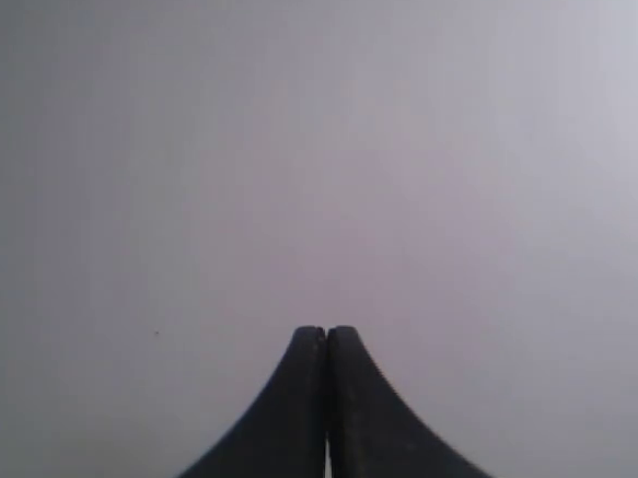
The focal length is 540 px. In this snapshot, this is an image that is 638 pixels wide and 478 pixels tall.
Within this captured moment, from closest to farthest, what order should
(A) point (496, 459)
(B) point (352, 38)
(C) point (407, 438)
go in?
(C) point (407, 438) < (A) point (496, 459) < (B) point (352, 38)

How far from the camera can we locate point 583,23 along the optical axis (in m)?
0.383

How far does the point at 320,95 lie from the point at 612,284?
0.241m

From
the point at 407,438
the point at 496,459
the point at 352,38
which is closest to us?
the point at 407,438

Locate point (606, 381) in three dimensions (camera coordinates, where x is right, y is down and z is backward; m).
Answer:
(0.191, 0.094, -0.366)

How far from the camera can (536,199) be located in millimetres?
377

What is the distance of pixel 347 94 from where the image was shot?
390mm

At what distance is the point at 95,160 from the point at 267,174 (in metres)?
0.128

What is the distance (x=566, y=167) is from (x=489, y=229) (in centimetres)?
6.9

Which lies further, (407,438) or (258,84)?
(258,84)

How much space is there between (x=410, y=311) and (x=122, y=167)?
0.765 ft

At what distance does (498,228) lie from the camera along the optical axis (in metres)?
0.377

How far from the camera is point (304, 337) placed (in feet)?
0.360

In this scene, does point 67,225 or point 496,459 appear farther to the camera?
point 67,225

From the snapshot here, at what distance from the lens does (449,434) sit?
1.211 feet

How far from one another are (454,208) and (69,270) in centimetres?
28.0

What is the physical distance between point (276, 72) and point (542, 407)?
0.975 ft

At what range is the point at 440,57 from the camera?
388 mm

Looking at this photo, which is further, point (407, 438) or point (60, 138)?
point (60, 138)

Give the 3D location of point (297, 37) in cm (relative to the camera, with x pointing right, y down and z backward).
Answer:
(-1.6, -14.9, -39.5)

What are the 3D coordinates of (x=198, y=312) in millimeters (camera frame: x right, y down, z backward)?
(-85, 52, -386)

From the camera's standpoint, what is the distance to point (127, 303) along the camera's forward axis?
1.280 ft

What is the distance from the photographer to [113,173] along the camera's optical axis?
0.397 m
